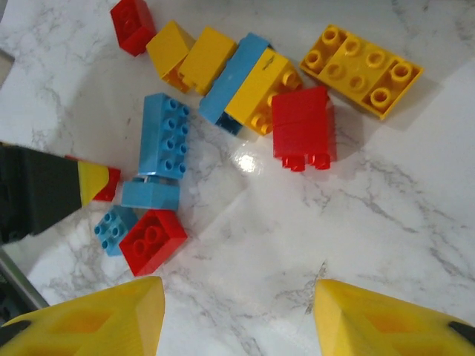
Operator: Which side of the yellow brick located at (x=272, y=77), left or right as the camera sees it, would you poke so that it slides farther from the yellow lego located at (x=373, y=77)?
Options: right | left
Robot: right
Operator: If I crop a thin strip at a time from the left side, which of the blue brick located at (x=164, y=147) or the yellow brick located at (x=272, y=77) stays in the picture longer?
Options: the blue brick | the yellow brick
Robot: the yellow brick
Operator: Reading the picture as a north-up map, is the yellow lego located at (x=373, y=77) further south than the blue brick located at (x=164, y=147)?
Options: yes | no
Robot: no
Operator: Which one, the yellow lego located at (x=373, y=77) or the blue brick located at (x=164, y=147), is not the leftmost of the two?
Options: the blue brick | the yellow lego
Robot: the yellow lego
